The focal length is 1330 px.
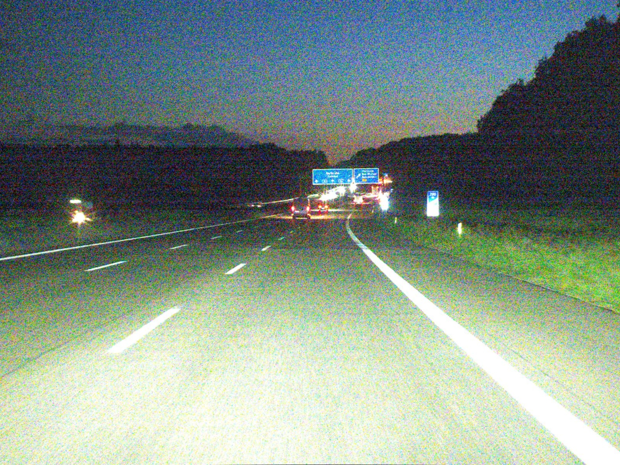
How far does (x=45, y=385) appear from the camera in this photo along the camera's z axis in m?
11.8

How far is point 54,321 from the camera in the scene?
18.3 metres

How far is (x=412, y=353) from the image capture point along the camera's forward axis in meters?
14.7

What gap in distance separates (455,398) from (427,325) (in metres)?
7.26

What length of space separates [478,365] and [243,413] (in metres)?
4.07

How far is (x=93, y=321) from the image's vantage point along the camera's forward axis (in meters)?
18.2

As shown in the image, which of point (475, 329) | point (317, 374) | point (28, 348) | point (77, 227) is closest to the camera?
point (317, 374)

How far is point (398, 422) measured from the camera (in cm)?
977

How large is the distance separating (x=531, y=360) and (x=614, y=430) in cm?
445

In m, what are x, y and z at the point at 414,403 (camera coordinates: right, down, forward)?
(0.85, 1.39, 10.83)

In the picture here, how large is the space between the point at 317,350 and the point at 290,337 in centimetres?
159

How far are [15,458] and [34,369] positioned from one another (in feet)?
15.1

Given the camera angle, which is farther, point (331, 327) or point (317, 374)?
point (331, 327)

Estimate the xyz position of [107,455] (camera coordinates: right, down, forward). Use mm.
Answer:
(-1266, 1388, 8336)

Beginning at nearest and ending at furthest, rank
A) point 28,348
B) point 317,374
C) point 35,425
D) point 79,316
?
point 35,425
point 317,374
point 28,348
point 79,316

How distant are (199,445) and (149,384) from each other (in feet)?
10.2

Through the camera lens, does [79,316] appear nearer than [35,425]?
No

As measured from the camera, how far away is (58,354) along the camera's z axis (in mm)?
14179

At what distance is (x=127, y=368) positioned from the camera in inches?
512

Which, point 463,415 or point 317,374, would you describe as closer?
point 463,415

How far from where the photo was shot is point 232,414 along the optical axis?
10221 mm

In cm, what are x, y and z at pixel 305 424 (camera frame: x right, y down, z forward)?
(-3, 140, 974)

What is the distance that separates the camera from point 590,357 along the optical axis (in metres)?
14.4
